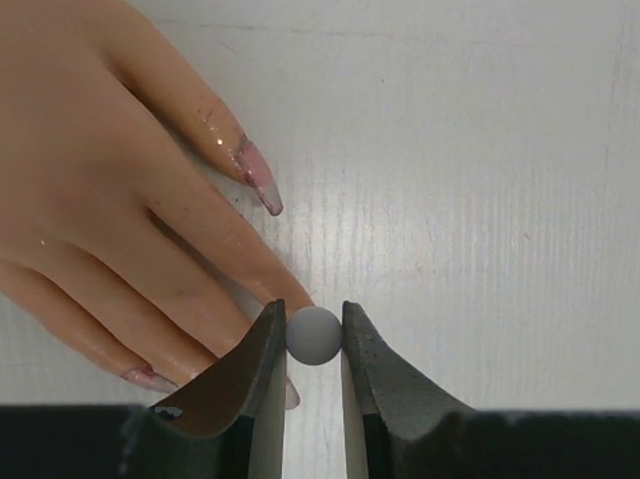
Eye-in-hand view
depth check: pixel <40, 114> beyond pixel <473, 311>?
no
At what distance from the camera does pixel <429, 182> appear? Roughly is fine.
approx. 0.20 m
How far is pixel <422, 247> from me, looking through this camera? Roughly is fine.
approx. 0.20 m
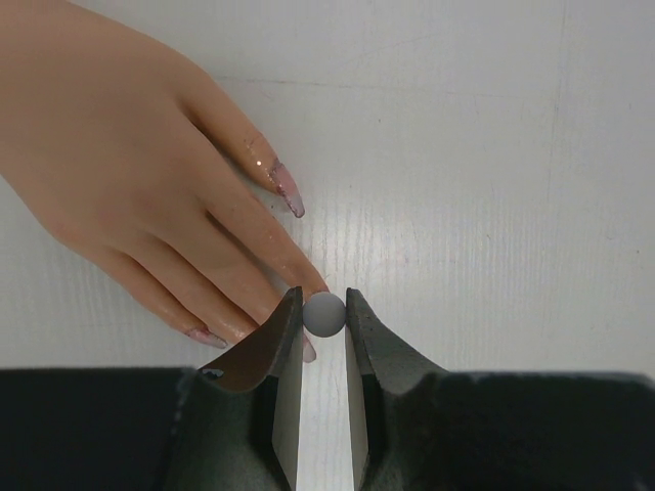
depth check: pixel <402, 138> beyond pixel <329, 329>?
yes
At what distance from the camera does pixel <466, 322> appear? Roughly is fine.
approx. 0.22 m
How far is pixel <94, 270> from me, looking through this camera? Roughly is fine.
approx. 0.18 m
